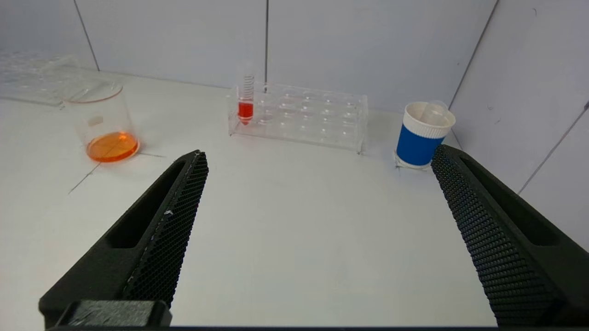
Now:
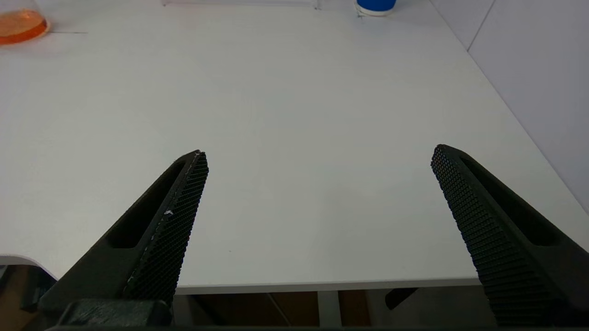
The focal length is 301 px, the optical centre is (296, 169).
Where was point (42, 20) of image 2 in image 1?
[135, 142]
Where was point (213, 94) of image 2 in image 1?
[257, 238]
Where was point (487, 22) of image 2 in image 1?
hidden
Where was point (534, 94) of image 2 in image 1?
hidden
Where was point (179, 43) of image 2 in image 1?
[237, 177]
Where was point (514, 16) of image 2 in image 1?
[540, 211]
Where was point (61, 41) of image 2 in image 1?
[145, 162]
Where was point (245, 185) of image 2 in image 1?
out of view
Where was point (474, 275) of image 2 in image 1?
out of view
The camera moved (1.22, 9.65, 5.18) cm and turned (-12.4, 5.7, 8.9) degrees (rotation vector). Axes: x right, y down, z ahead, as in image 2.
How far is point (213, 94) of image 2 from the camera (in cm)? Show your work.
Same point in image 1: (257, 238)
Lens distortion: small
With the camera's turn undone = (257, 238) rotated by (12.4, -5.7, -8.9) degrees = (234, 180)
Parallax in y = 180 − 94 = 86 px
Pixels from centre = 180 − 169 = 11 px
Depth = (focal length × move down − pixels from centre × move ahead) ÷ parallax = (301 × 9.65 − 11 × 5.18) ÷ 86 = (2904.65 − 56.98) ÷ 86 = 2847.67 ÷ 86 = 33.1 cm
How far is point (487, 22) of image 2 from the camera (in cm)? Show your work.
Same point in image 1: hidden, so can't triangulate
Depth by eye ≈ 36.9 cm
